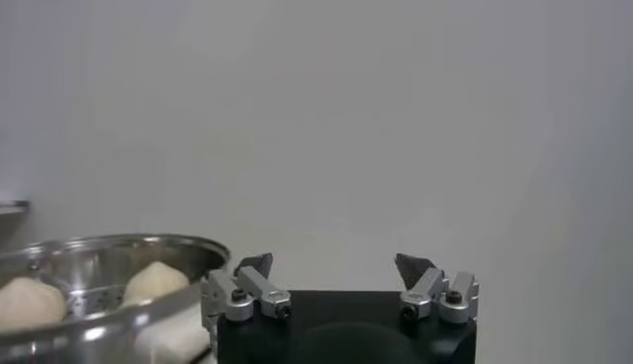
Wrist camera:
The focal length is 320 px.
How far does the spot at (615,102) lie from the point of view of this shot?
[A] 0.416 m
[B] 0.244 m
A
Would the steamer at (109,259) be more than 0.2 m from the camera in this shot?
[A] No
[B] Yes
B
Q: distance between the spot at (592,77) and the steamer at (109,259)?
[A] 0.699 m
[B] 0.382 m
A
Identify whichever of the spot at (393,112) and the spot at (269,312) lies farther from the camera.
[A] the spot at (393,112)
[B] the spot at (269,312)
A
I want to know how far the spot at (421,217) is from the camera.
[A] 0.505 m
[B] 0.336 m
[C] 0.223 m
A
